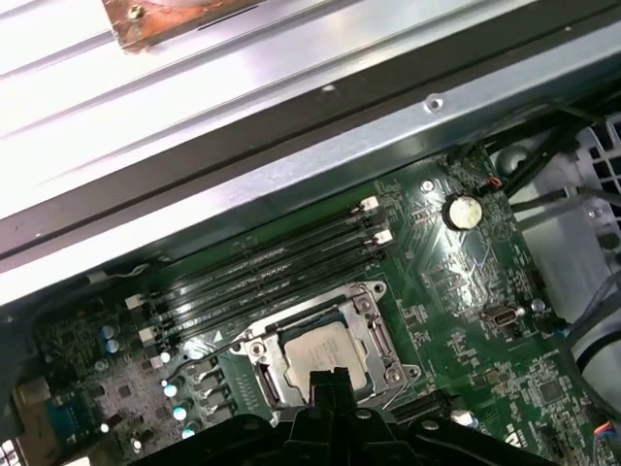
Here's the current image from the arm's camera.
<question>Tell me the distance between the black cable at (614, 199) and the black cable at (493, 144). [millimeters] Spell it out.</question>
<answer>seventy-nine millimetres</answer>
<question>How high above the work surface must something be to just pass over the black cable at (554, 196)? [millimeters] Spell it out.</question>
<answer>nineteen millimetres</answer>
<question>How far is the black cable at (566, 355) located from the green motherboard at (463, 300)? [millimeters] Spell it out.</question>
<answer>sixty-four millimetres</answer>
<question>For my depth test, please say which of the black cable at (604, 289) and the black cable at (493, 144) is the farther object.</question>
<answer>the black cable at (493, 144)</answer>
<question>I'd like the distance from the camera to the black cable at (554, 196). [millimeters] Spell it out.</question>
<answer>two hundred fifty-four millimetres</answer>
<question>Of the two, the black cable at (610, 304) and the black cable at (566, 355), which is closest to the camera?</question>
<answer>the black cable at (610, 304)</answer>
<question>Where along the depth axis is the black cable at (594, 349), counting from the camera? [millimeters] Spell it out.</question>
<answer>two hundred forty millimetres</answer>
